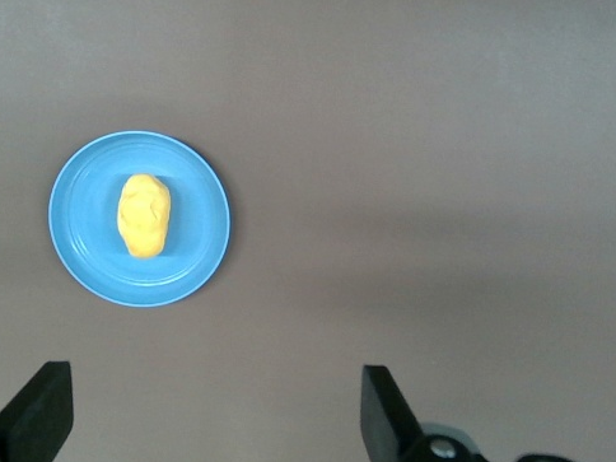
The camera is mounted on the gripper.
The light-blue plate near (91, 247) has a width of 19.9 cm.
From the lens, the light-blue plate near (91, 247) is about 55.4 cm away.
